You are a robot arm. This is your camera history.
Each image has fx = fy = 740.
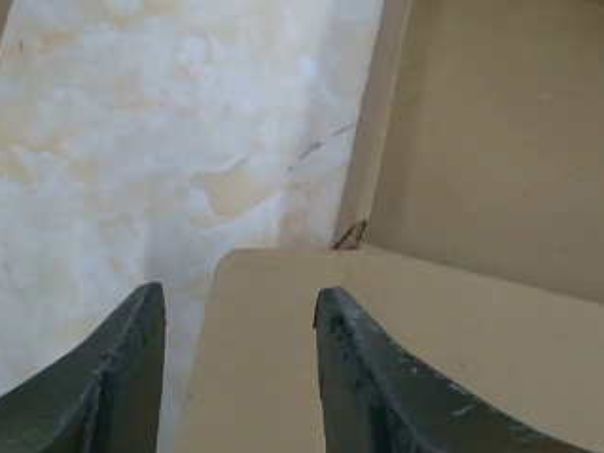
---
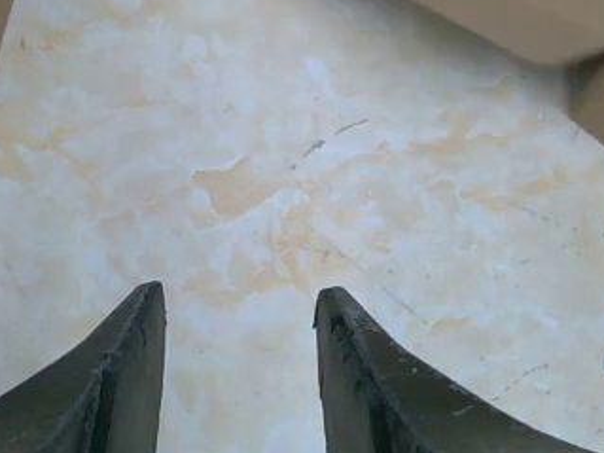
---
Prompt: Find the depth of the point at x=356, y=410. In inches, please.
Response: 4.0 in

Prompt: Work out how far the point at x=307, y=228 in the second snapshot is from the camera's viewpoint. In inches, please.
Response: 14.4 in

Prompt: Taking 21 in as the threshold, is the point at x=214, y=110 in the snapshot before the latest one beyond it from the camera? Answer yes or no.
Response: No

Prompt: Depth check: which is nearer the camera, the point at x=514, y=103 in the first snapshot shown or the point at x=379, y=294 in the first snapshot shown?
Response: The point at x=379, y=294 in the first snapshot shown

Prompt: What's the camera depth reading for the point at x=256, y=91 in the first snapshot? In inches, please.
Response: 15.1 in

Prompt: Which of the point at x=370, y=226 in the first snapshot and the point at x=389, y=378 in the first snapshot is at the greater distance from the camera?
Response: The point at x=370, y=226 in the first snapshot

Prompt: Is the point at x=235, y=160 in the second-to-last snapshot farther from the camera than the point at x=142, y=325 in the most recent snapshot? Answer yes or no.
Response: Yes

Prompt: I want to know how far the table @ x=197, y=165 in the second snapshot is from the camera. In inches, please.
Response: 14.5 in

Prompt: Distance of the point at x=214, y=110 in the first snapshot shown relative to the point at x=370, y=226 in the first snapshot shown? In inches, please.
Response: 3.9 in

